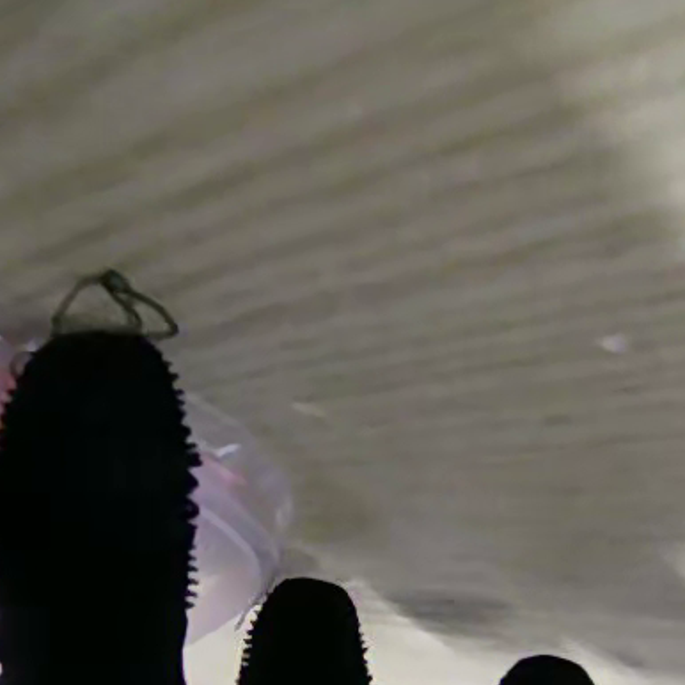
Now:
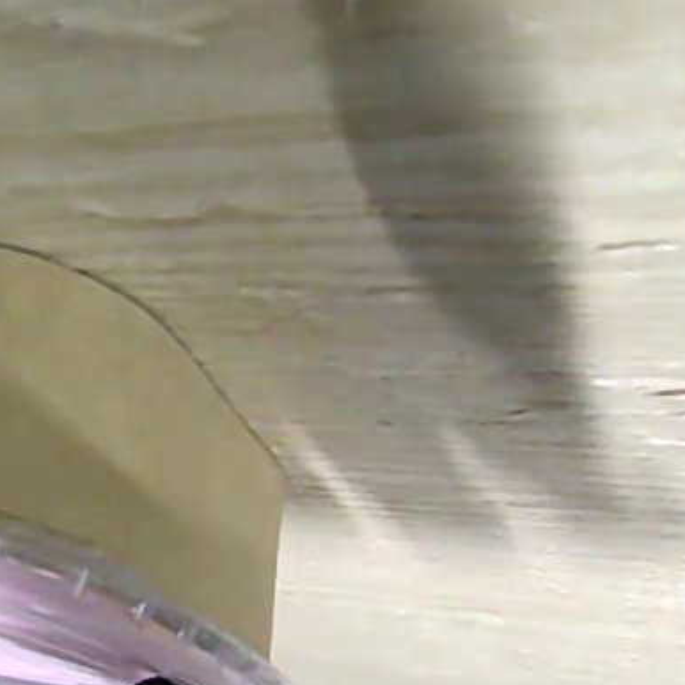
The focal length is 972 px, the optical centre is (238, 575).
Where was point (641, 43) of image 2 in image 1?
out of view
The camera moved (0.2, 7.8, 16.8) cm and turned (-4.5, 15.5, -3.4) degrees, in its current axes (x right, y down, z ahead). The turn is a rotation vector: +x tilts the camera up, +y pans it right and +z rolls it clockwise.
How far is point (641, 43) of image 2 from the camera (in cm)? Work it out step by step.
In image 1: out of view, so can't triangulate
Estimated depth ≈ 7.9 cm
